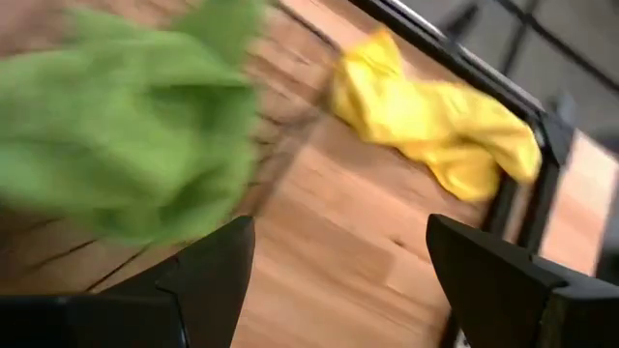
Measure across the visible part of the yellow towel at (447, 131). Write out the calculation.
Actual size ≈ 26.6 cm
Endpoints: (339, 62), (526, 182)
Apparent size = sqrt((526 - 339)^2 + (182 - 62)^2) = 222 px
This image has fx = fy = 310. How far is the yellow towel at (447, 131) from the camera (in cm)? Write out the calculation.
Depth = focal length * actual size / apparent size = 310 * 26.6 / 222 = 37.1 cm
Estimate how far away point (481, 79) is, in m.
0.394
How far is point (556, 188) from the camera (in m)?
0.400
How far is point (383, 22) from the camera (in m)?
0.382
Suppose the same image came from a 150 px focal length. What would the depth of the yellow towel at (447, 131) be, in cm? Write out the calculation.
Depth = focal length * actual size / apparent size = 150 * 26.6 / 222 = 18.0 cm
